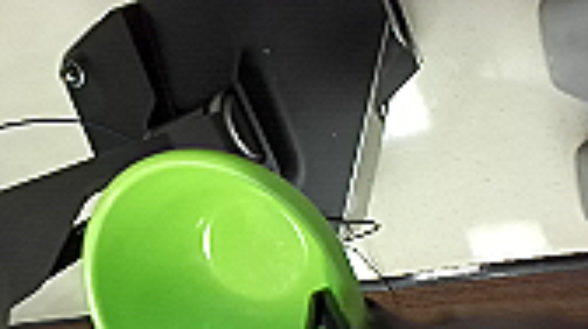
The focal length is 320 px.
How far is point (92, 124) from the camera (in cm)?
65.8
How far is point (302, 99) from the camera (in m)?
0.476
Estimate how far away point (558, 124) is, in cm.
64.6
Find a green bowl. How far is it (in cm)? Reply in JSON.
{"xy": [222, 250], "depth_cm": 18.0}
